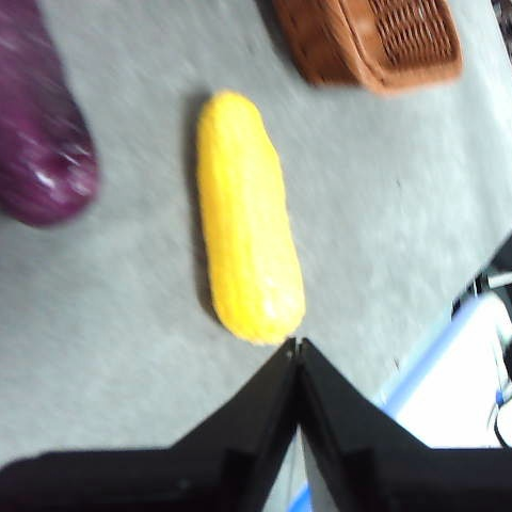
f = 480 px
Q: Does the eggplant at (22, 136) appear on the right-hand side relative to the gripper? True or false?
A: false
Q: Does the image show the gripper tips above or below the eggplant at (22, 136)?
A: In the image, the gripper tips are below the eggplant at (22, 136).
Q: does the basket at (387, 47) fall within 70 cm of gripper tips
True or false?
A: true
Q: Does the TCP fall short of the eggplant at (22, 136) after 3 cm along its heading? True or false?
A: true
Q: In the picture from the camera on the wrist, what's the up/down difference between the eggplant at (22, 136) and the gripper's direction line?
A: About 5.1 cm up.
